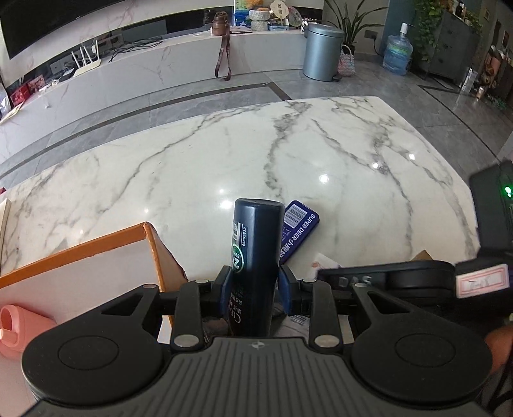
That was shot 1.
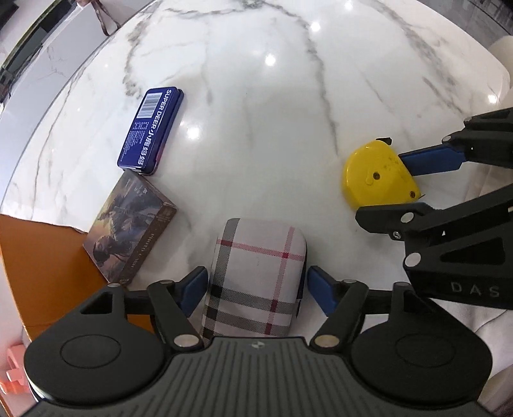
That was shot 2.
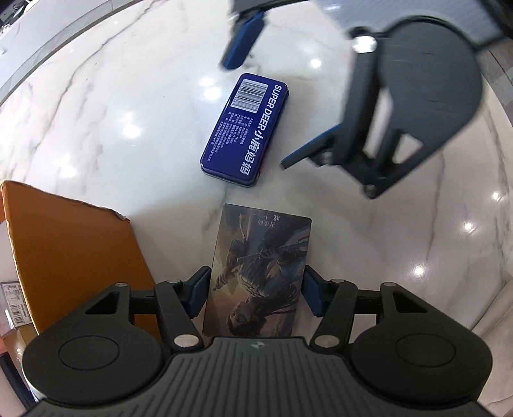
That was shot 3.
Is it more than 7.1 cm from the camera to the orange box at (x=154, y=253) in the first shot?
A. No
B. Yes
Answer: B
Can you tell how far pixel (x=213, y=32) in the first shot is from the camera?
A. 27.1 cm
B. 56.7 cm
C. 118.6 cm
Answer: C
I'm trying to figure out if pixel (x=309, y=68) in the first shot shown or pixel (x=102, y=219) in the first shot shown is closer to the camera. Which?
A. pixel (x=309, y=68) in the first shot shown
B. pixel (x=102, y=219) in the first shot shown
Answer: B
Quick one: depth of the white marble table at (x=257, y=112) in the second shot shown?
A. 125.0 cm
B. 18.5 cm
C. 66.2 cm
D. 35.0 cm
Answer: B
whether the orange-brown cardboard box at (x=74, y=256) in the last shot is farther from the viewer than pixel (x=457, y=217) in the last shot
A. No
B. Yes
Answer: A
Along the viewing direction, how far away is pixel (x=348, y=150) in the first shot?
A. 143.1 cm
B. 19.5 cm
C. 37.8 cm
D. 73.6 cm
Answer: C
